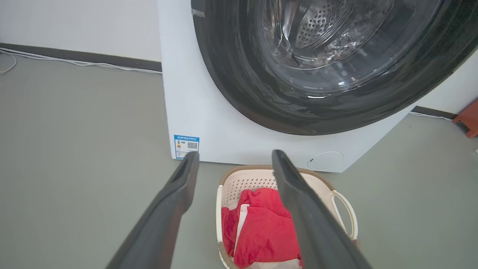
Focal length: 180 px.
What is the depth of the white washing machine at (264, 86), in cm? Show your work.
True size ≈ 53.2 cm
Endpoints: (164, 86), (435, 86)
Size in the image = 435 - 164 = 271 px
Distance = focal length · true size / size in the image = 180 · 53.2 / 271 = 35.3 cm
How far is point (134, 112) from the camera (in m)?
0.682
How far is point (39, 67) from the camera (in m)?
0.778
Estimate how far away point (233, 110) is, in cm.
42.5
